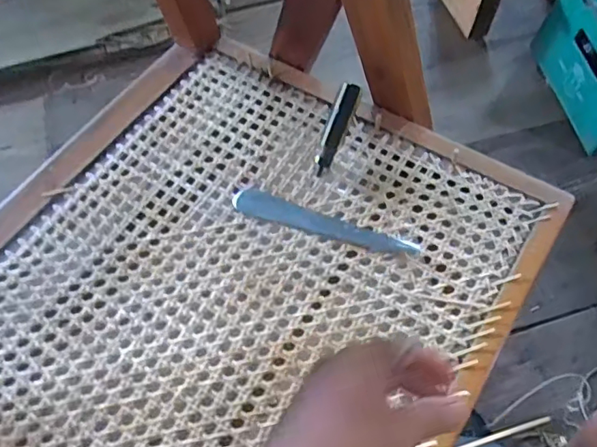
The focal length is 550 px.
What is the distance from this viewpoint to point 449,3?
1.262 metres

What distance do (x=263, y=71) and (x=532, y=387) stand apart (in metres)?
0.683

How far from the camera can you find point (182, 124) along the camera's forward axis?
596 mm

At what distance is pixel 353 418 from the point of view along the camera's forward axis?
0.290 meters

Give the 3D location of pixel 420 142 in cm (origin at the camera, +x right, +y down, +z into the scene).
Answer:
(12.9, -8.6, 57.2)

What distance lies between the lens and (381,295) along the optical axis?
0.491 metres

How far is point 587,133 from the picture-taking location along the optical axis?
43.46 inches

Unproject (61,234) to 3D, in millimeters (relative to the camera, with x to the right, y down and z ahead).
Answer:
(-227, 11, 535)

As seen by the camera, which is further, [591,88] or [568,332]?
[591,88]

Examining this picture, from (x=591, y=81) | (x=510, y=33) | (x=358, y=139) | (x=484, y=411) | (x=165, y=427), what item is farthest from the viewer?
(x=510, y=33)

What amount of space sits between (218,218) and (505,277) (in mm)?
277

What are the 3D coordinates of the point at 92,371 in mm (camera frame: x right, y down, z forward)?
(-174, 126, 470)

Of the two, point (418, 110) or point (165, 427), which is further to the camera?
point (418, 110)

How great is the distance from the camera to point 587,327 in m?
0.942

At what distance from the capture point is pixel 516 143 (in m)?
1.061

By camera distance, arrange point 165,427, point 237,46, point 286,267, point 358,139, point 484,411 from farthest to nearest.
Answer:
point 484,411 > point 237,46 > point 358,139 > point 286,267 > point 165,427

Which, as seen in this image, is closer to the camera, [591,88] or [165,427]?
[165,427]

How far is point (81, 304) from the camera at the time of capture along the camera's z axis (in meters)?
0.498

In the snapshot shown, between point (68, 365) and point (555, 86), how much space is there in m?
1.115

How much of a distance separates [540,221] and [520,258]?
4.6 centimetres

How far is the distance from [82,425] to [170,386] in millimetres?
74

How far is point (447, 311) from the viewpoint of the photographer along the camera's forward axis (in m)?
0.481

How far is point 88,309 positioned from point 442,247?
12.95 inches
